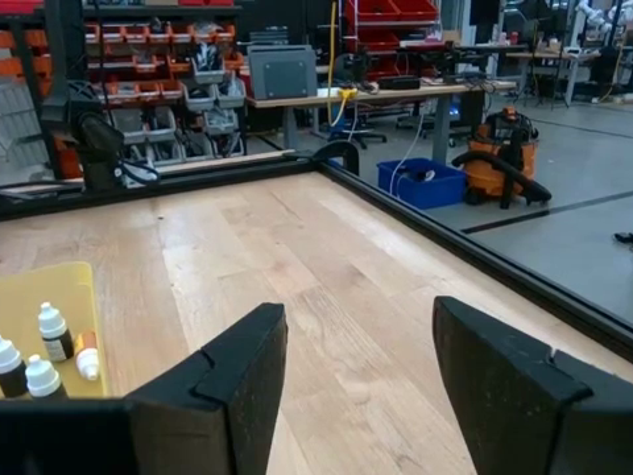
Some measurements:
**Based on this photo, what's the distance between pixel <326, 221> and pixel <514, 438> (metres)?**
Approximately 0.517m.

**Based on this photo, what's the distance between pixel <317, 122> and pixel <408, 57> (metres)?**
Approximately 0.968m.

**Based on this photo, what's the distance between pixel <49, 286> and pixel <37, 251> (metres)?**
Approximately 0.227m.

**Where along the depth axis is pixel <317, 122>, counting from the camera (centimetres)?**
Its depth is about 398.8cm.

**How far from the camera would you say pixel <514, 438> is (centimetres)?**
Looks like 7.0cm.

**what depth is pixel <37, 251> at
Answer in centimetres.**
Pixel <37, 251> sits about 52.2cm away.

